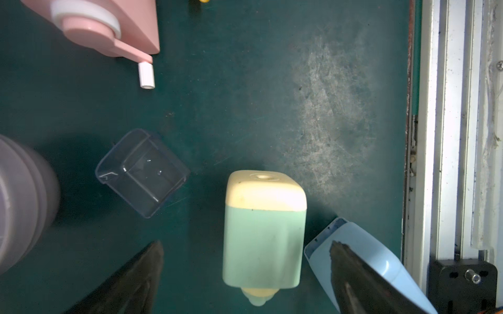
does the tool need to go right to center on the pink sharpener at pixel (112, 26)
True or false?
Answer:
false
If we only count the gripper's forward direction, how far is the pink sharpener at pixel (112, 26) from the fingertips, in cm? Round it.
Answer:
Along where the gripper points, the separation between its tips and the pink sharpener at pixel (112, 26) is 8 cm.
